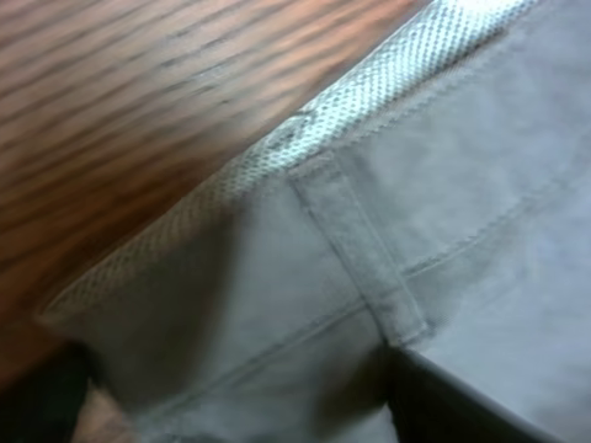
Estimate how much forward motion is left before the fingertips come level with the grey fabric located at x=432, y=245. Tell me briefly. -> 1.0 cm in the pointing direction.
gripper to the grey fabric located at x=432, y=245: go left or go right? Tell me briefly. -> Right!
